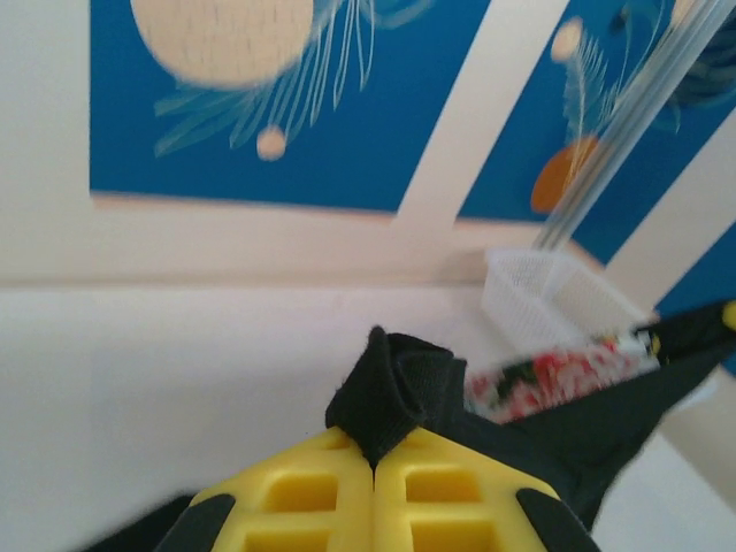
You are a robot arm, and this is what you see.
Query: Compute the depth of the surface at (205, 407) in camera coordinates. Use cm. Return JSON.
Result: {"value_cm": 48.1}
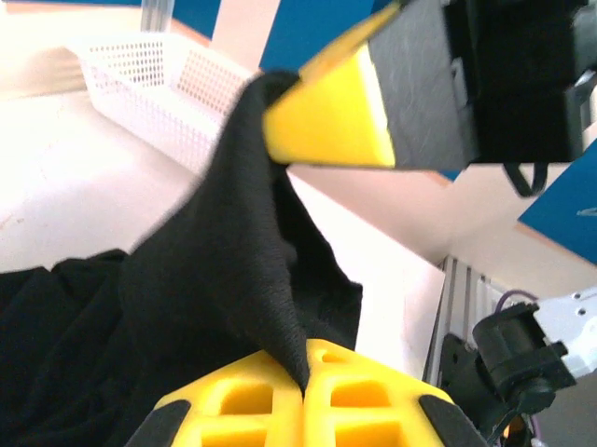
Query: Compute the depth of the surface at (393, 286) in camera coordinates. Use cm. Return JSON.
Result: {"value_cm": 56.2}
